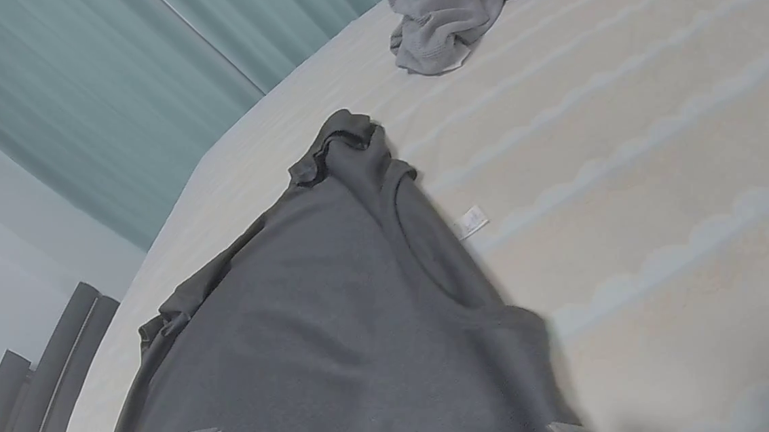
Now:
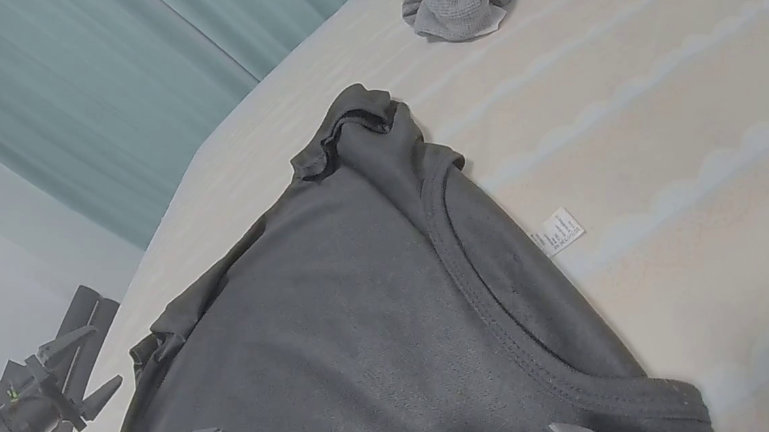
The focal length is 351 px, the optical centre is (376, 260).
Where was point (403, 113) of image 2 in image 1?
[379, 134]
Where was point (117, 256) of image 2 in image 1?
[117, 254]
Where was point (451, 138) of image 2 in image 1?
[411, 154]
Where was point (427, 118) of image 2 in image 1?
[397, 138]
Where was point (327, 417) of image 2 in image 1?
[303, 358]
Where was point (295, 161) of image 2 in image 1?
[292, 169]
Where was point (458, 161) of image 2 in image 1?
[411, 172]
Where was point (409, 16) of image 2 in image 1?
[394, 49]
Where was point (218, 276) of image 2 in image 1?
[223, 263]
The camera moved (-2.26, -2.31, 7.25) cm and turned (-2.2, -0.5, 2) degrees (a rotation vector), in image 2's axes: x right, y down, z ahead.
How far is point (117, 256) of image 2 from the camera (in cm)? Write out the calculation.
In image 1: (117, 254)
Lens distortion: too large to triangulate
Estimated depth: about 215.2 cm
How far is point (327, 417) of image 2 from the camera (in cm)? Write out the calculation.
In image 1: (303, 358)
Lens distortion: too large to triangulate
Estimated depth: about 19.0 cm
